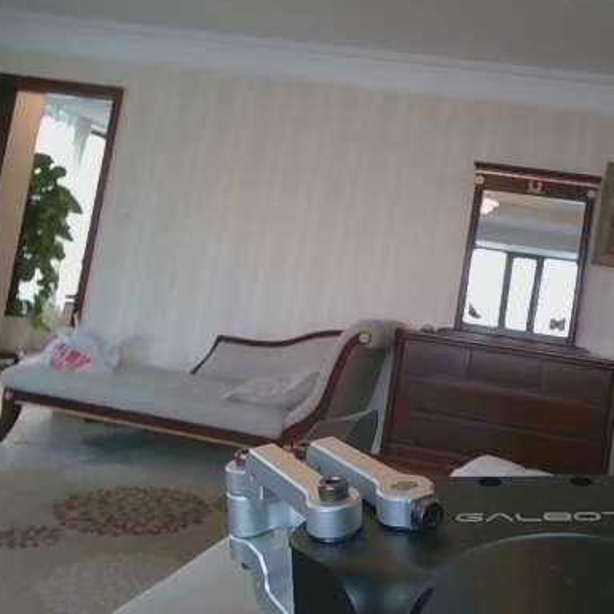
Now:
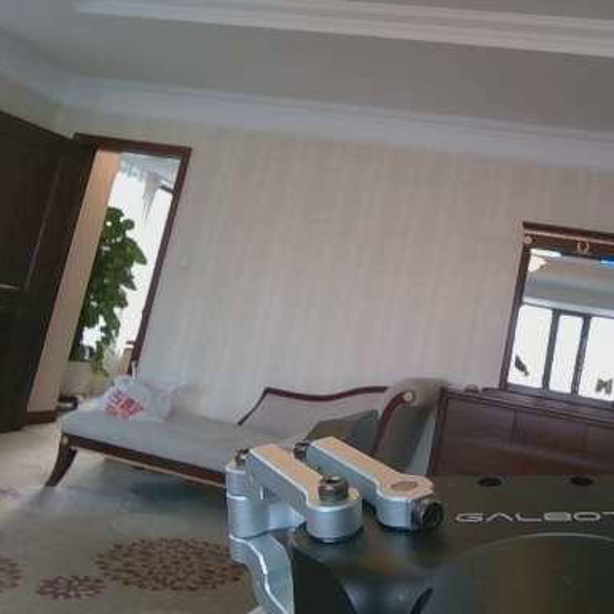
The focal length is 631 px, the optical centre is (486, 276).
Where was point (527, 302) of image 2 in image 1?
[479, 244]
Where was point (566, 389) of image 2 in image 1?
[522, 327]
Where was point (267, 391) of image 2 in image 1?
[219, 339]
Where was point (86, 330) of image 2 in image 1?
[22, 284]
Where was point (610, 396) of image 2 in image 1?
[563, 332]
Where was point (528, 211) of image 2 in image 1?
[480, 150]
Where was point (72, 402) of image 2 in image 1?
[12, 358]
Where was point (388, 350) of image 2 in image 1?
[342, 294]
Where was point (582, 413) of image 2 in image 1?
[538, 350]
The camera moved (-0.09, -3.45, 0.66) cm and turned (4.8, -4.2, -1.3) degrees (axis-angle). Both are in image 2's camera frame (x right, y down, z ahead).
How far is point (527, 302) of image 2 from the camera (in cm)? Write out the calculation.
Match in image 1: (479, 244)
Lens distortion: small
With the camera's turn undone = (479, 244) rotated by (-4.8, 4.2, 1.3) degrees = (525, 297)
Shift in y = 297 − 302 = -5 px, too small to triangulate
Depth by eye ≈ 365.5 cm
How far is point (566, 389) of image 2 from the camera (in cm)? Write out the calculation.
Match in image 1: (522, 327)
Lens distortion: small
With the camera's turn undone = (522, 327) rotated by (-4.8, 4.2, 1.3) degrees = (568, 383)
Shift in y = 383 − 389 = -6 px, too small to triangulate
Depth by eye ≈ 354.8 cm
